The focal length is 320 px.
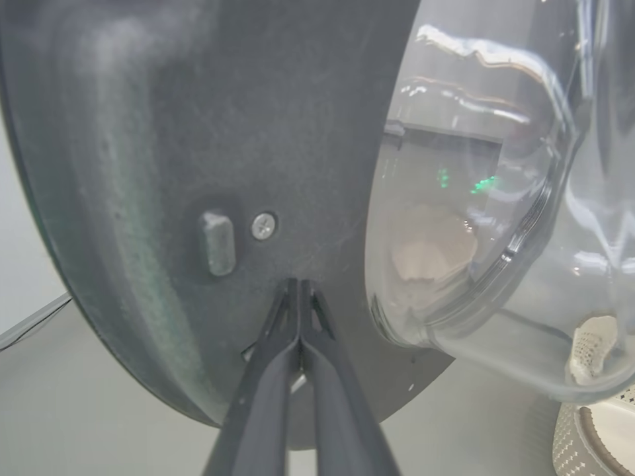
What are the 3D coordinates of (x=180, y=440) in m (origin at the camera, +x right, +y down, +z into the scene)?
(-0.217, 0.323, 0.482)

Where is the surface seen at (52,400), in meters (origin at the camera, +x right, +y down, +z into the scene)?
(-0.479, 0.294, 0.527)

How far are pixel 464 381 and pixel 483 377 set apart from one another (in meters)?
0.034

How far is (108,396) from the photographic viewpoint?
0.534 meters

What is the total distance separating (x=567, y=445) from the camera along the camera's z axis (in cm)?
42.4

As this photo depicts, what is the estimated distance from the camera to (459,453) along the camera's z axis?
1.482 ft

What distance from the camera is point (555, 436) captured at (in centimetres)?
45.7

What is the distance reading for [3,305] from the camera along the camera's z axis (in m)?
0.600

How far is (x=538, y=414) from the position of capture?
485mm

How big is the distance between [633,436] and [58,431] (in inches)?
34.55

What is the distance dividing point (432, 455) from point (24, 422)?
673mm

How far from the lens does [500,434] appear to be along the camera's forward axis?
467 mm

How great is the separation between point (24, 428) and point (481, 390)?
769mm

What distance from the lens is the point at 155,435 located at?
488 millimetres

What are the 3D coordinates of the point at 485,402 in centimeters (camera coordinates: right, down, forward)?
(25.9, 25.4, 50.2)

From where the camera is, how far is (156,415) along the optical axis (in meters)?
0.513
